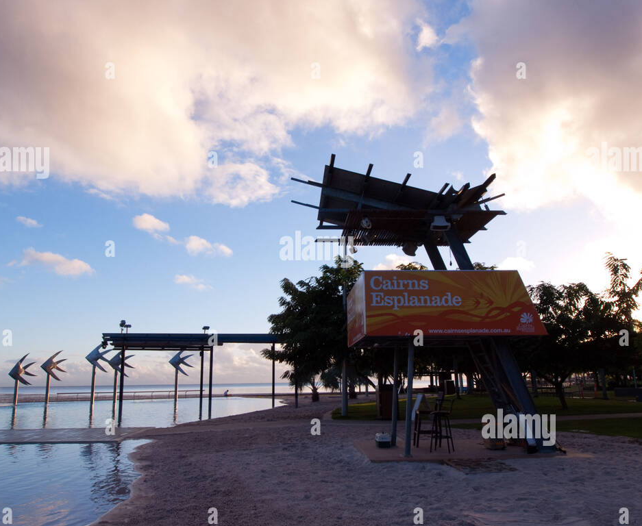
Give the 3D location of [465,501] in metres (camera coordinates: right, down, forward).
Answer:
(2.66, 4.40, 8.41)

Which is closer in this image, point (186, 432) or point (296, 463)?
point (296, 463)

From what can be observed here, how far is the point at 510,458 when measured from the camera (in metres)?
12.7

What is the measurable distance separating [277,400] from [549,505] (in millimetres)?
67939

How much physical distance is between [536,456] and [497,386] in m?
2.46

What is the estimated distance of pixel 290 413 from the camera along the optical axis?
116ft

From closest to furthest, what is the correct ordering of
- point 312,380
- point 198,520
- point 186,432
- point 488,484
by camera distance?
1. point 198,520
2. point 488,484
3. point 186,432
4. point 312,380

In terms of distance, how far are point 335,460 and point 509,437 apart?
5.56m

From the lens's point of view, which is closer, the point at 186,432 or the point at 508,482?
the point at 508,482

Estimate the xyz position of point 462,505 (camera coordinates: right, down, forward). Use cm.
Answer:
(250, 432, 810)

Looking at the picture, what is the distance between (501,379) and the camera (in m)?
14.3

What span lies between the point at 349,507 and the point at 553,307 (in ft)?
82.8

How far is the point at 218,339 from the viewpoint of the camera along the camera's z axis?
3620 cm

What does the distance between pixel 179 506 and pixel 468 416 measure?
22127 mm

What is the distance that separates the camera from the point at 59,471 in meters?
13.2

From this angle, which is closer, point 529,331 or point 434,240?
point 529,331

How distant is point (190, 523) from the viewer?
747 cm

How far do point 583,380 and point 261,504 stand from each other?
78.1 m

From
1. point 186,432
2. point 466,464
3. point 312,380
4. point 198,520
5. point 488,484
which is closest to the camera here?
point 198,520

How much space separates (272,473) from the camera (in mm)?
11738

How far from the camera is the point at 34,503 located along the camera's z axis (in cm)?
950

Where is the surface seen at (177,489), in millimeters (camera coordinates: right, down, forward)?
(-3250, 5151, 10323)

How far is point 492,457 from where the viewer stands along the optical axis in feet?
42.4
